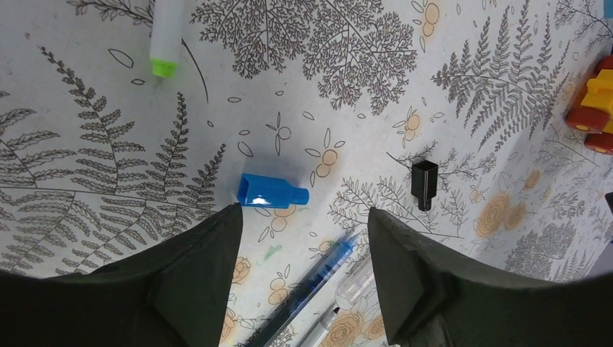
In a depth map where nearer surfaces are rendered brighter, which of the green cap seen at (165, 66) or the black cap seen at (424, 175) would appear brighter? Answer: the green cap
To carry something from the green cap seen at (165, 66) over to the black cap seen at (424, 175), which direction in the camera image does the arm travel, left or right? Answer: right
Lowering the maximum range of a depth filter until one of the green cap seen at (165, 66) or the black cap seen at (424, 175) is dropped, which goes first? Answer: the black cap
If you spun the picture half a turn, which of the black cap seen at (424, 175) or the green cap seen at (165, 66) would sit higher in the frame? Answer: the black cap
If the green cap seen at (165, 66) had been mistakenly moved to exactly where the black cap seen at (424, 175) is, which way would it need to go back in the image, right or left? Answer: left
